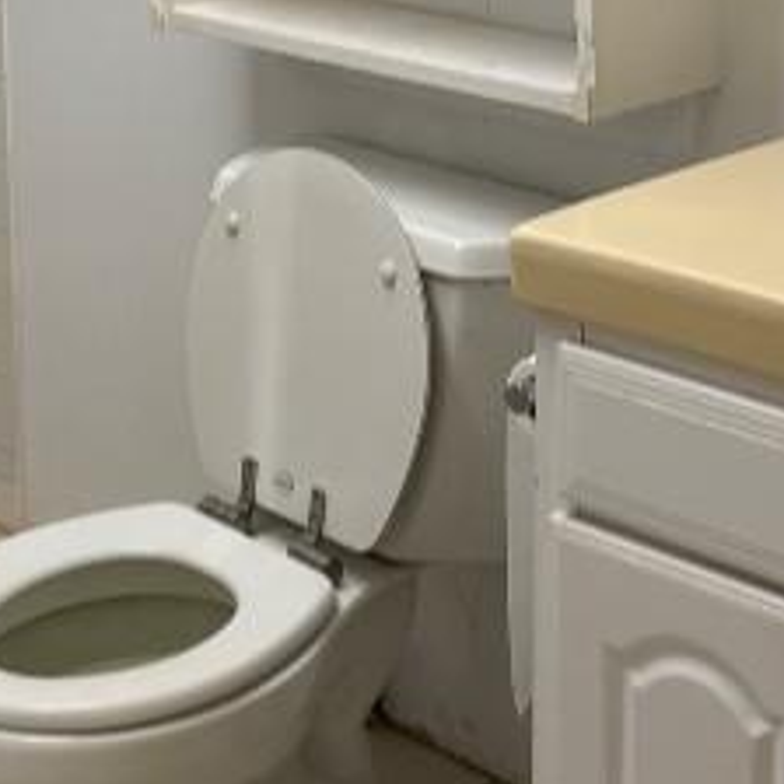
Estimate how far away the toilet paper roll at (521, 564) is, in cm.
183.6
